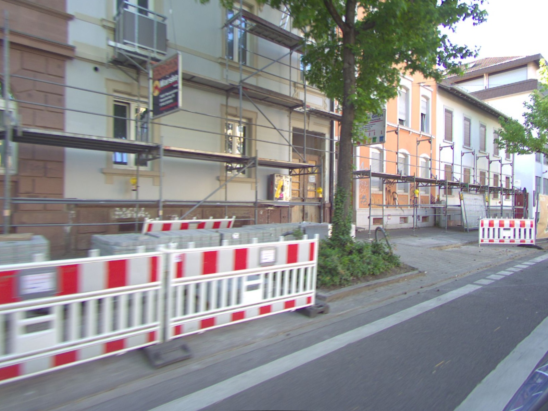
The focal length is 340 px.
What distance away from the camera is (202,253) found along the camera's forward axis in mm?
6510

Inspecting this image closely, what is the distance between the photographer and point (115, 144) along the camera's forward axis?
289 inches

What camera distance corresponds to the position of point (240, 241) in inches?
276

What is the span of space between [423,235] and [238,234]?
31.0 ft

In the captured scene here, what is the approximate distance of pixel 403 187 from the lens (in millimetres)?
17495

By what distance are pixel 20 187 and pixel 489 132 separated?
27.6 metres

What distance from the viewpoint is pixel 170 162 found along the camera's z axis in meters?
9.33

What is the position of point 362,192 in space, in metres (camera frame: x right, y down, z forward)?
(3.90, -0.53, 14.94)

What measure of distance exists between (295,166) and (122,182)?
5436 millimetres

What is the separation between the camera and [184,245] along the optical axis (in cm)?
629

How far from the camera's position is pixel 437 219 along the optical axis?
63.3 feet

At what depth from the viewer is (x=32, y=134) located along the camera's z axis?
6.15 meters

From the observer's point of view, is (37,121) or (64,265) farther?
(37,121)

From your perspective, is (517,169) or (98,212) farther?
(517,169)

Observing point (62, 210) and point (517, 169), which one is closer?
point (62, 210)

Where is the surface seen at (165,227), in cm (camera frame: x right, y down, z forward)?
(-219, 43, 687)

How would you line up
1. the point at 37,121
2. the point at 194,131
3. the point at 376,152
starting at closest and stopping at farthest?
the point at 37,121, the point at 194,131, the point at 376,152

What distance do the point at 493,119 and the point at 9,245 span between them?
2931 cm

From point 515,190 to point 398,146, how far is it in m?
18.5

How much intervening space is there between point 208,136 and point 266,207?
3011mm

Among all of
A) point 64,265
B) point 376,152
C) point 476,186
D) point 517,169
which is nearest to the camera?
point 64,265

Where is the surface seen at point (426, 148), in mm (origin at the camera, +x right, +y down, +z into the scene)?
(8389, -3022, 18616)

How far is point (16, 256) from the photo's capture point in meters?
4.83
